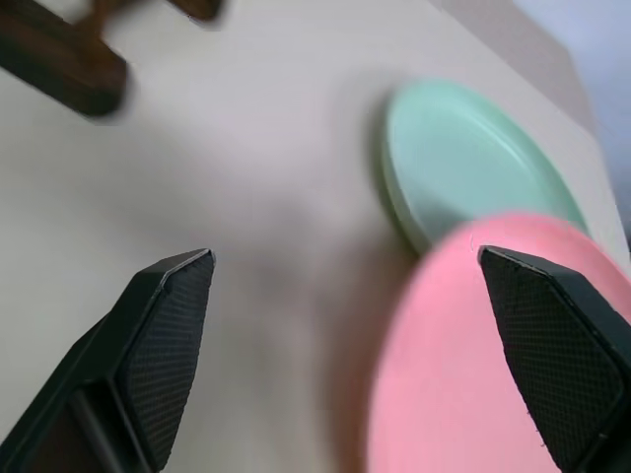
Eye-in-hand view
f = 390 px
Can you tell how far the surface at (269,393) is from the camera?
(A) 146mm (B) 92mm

A

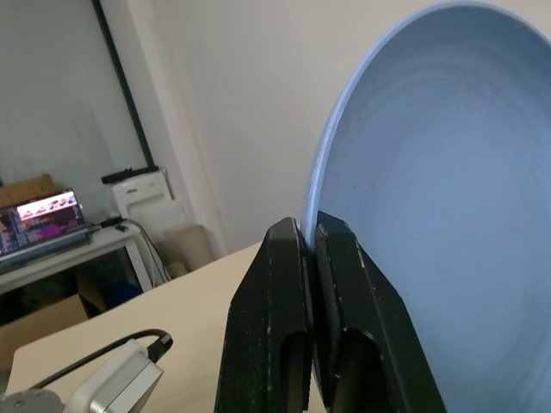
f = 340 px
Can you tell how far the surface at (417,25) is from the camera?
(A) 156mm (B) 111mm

B

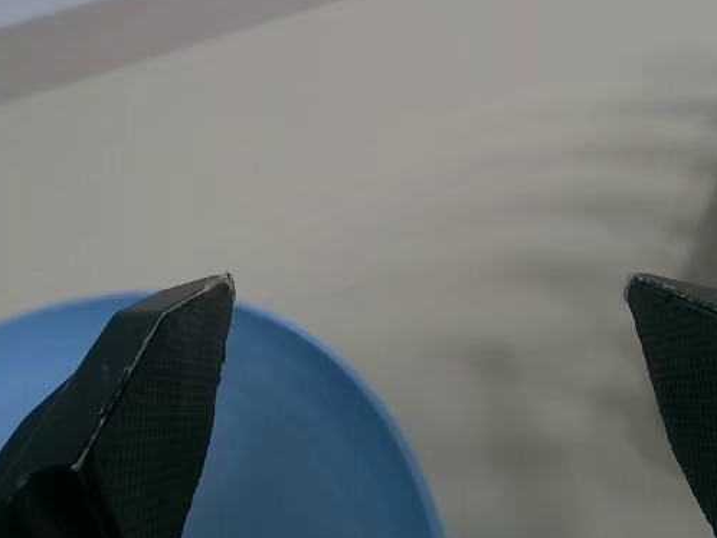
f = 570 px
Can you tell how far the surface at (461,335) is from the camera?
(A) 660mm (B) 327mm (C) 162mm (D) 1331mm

C

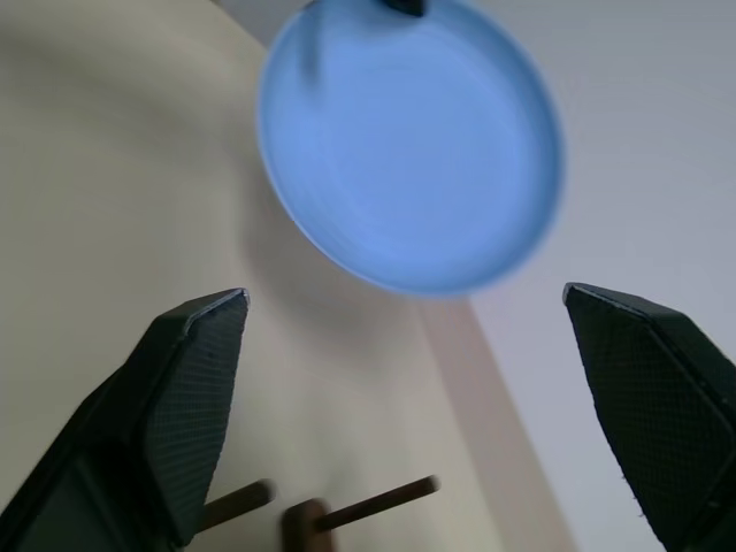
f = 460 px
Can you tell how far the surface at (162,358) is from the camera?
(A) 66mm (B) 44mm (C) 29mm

A

